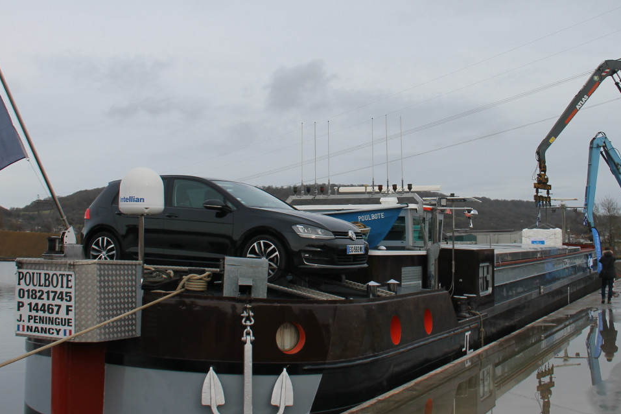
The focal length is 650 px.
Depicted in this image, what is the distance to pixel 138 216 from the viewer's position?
23.6 ft

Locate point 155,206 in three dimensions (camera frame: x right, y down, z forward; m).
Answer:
(-1.50, -0.01, 6.35)

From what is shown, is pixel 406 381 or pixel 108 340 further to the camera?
pixel 406 381

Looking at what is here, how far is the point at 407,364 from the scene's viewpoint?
8055 millimetres

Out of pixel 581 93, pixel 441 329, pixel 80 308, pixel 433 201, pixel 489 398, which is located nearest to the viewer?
pixel 80 308

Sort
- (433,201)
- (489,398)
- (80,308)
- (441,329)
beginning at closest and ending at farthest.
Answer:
(80,308) < (489,398) < (441,329) < (433,201)

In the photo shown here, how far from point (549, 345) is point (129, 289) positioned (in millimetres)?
7663

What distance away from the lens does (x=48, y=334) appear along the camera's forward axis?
18.8 feet

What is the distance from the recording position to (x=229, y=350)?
603 cm

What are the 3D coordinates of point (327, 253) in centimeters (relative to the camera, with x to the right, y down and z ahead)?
(20, 54, 764)

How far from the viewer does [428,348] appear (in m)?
8.85

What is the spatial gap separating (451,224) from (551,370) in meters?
4.80

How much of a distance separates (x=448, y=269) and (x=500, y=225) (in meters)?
41.3

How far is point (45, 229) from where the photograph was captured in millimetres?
75647

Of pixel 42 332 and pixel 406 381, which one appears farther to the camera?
pixel 406 381

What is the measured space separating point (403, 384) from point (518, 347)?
367 centimetres

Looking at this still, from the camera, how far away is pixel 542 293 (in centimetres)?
1797

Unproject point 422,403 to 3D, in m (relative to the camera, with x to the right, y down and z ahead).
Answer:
(1.15, 2.01, 6.72)

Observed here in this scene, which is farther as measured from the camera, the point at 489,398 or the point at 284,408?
the point at 489,398

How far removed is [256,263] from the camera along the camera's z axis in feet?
22.0

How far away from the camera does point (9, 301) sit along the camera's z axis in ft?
80.5

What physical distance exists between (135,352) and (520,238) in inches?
1039

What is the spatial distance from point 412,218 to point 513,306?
4.99 metres
